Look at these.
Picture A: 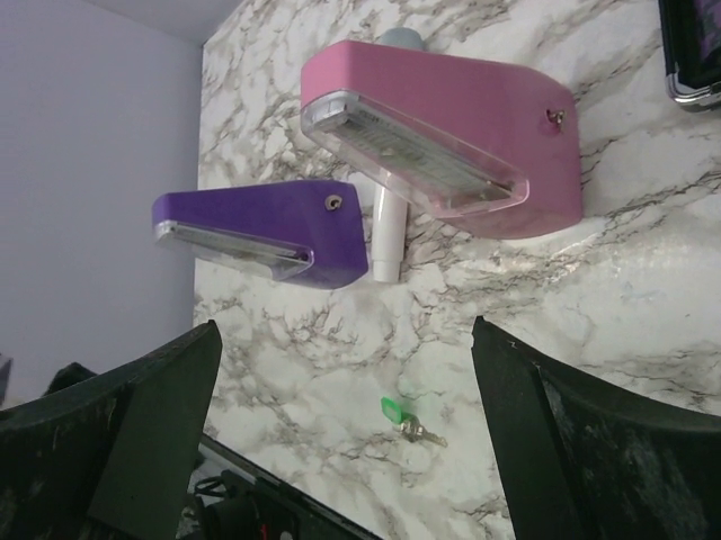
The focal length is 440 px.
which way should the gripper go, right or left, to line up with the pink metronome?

right

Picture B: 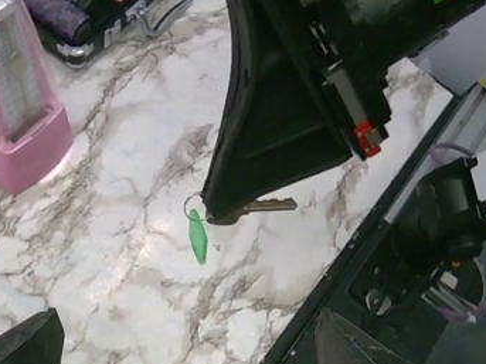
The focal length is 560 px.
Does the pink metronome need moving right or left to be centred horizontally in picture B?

right

